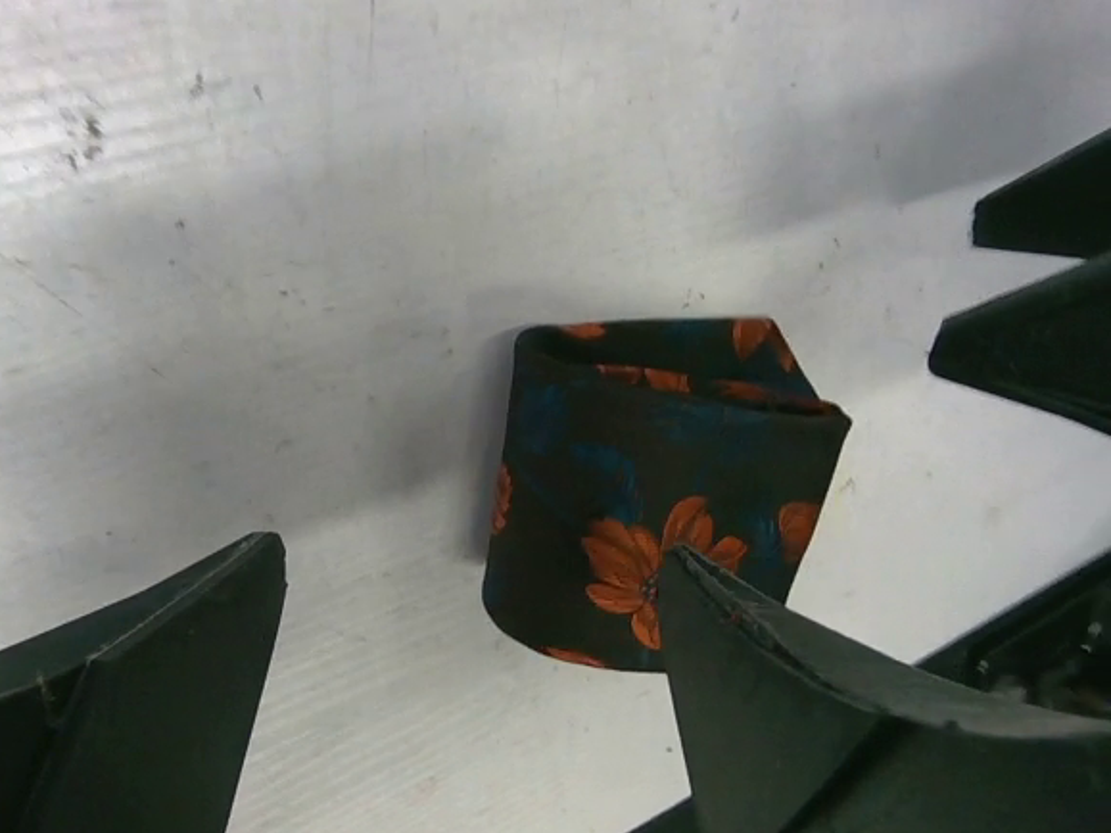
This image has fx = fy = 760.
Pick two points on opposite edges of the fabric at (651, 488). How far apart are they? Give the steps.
Physical size ≈ 8.4 cm
Edge pixels: (502, 468), (819, 511)
Apparent size = sqrt((819 - 502)^2 + (511 - 468)^2) = 320 px
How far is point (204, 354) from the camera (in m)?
0.173
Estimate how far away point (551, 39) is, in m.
0.186
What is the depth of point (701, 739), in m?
0.117
